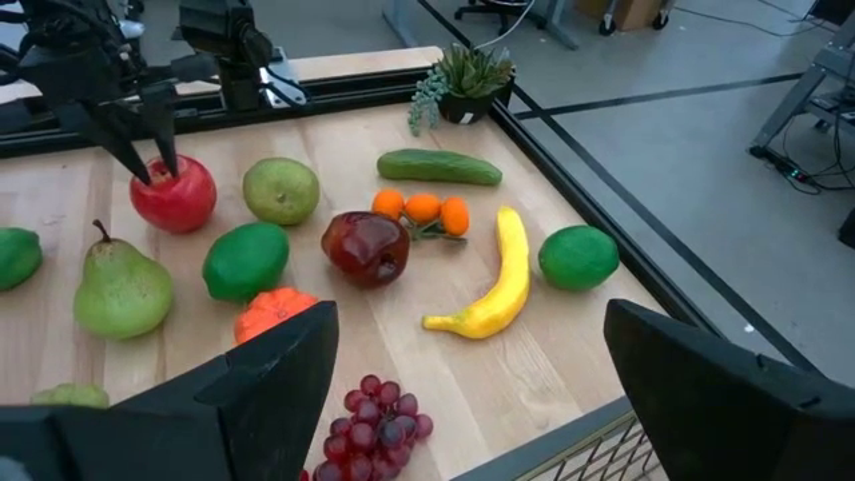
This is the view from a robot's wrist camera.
Question: Width of the lime at pixel (577, 255) please.
Answer: around 7.9 cm

Question: the dark red apple, width
Answer: around 8.4 cm

Question: Measure how far the cucumber at pixel (410, 165) and the darker red fruit at pixel (354, 398) are from each other.
Answer: around 30.8 cm

Question: As seen in the photo, which lies farther from the camera: the darker red fruit at pixel (354, 398) or the cucumber?
Answer: the cucumber

Question: Report the point-to-point distance between the dark red apple at pixel (366, 239) and the lime at pixel (577, 255).
Answer: around 21.2 cm

